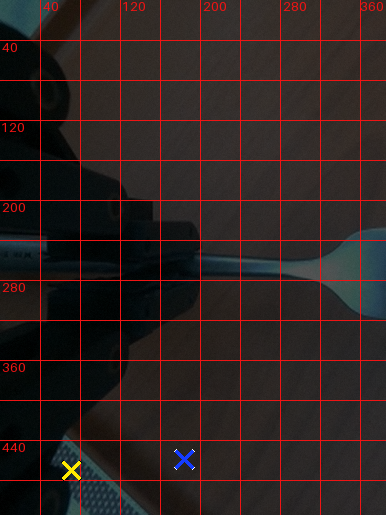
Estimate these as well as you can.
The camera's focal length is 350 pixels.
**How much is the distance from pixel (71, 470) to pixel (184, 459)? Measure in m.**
0.043 metres.

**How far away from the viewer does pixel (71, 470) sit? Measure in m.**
0.133 metres.

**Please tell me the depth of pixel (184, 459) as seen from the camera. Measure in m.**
0.126 metres.

